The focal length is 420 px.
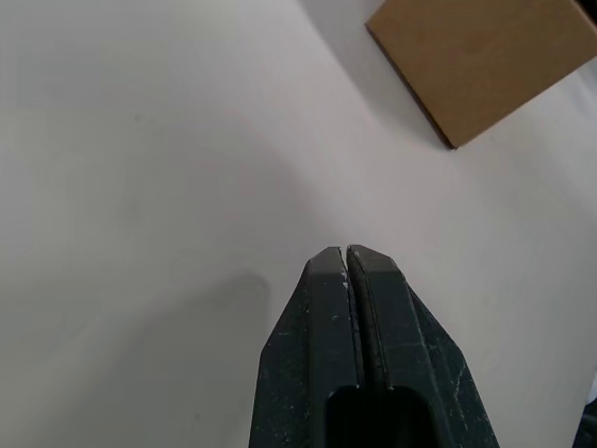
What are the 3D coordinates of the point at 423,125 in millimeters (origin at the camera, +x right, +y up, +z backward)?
(54, 43, -181)

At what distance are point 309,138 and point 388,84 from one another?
0.060 meters

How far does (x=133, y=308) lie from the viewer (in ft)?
0.308

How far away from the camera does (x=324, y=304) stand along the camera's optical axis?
6.9 cm

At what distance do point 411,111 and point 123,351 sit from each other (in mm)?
147

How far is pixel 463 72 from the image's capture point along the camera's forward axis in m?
0.160

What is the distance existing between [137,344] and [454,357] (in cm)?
6.5

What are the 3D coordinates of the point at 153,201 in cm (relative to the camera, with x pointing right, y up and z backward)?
(-3.6, 0.6, -10.5)

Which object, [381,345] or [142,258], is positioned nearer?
[381,345]

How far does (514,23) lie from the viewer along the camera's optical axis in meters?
0.143

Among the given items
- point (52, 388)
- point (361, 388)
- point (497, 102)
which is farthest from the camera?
point (497, 102)

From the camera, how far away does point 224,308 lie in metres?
0.103

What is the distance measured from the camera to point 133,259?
98 millimetres

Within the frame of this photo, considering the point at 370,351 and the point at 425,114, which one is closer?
the point at 370,351

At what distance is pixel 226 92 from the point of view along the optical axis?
0.416 ft

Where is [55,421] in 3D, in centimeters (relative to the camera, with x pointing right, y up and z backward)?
(-4.7, -3.8, -8.0)

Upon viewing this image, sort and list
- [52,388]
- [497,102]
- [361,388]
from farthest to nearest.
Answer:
[497,102], [52,388], [361,388]

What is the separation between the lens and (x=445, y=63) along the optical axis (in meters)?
0.162

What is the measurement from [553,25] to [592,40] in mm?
13

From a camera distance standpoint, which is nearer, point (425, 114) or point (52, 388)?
point (52, 388)

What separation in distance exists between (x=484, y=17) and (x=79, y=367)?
0.164 meters

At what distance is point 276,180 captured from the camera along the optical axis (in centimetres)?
12.6
